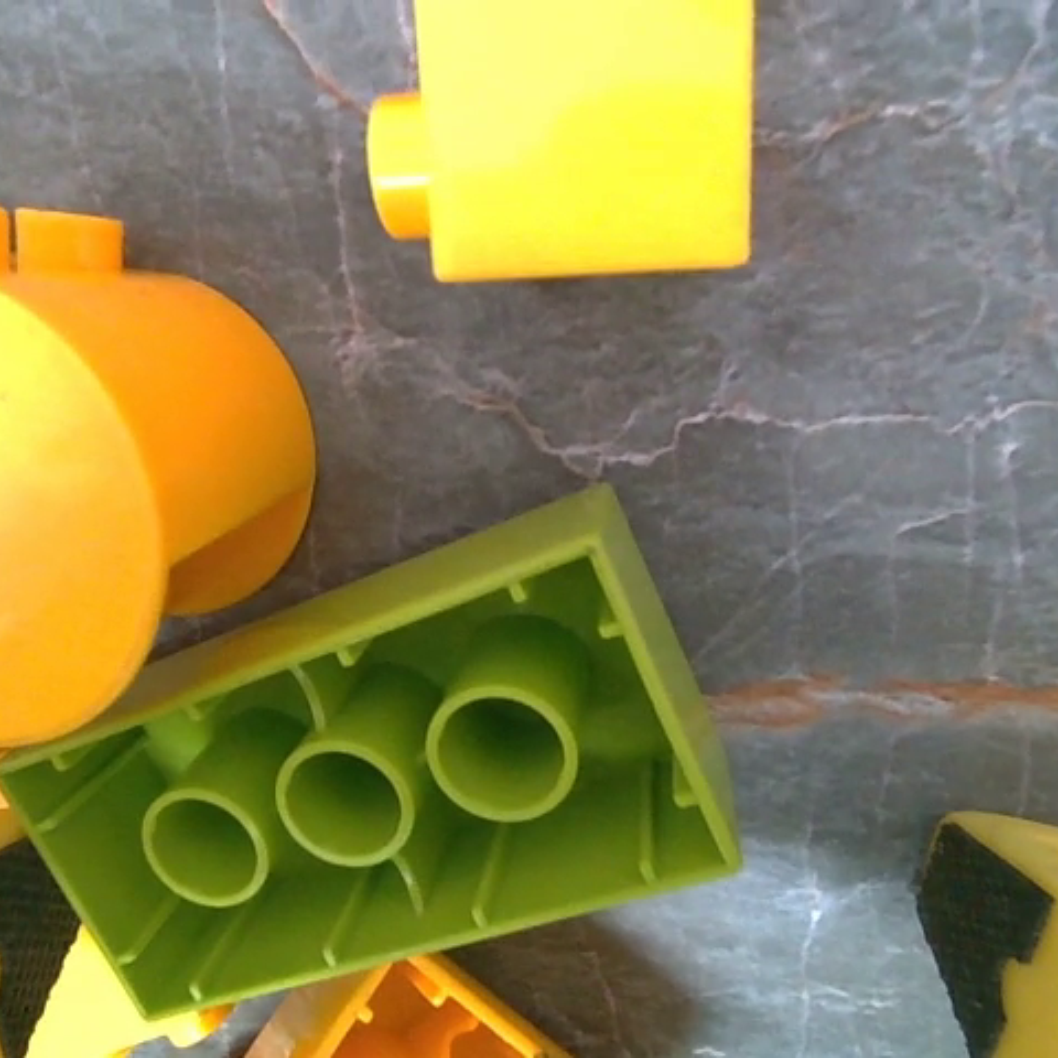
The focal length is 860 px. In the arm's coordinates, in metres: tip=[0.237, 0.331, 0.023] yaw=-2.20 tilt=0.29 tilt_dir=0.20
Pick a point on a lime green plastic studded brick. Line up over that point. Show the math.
Lime green plastic studded brick: pixel (455, 750)
Spot straight below the gripper: (499, 845)
Gap right in the image ≈ -0.001 m
Gap up in the image ≈ 0.018 m
Image right, in the arm's axes = (cos(yaw), sin(yaw)) = (cos(-2.20), sin(-2.20)) = (-0.589, -0.808)
Image up, in the arm's axes = (-sin(yaw), cos(yaw)) = (0.808, -0.589)
Move = gap right × image right + gap up × image up = -0.001 × (-0.589, -0.808) + 0.018 × (0.808, -0.589) = (0.015, -0.010) m
Target = tip + move = (0.237, 0.331) + (0.015, -0.010) = (0.252, 0.321) m
Length of the move = √(0.015² + (-0.010)²) = 0.018 m
Lined up already (within 0.02 m)? 0.018 < 0.02, so yes
